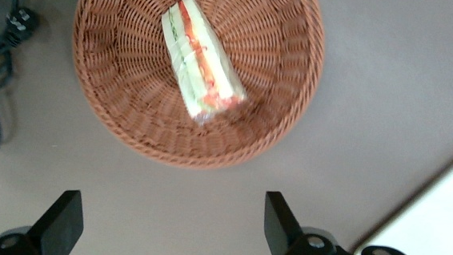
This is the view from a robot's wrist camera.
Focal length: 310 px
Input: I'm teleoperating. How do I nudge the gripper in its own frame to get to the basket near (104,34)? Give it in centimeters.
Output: left: 10.7, up: 8.9, forward: 24.9
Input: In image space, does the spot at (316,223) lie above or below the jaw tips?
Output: below
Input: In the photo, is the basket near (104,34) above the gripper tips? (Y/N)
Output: Y
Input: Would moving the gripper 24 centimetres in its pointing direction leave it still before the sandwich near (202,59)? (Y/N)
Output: N
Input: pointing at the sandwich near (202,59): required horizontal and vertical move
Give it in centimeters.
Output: right: 1.6, up: 6.2
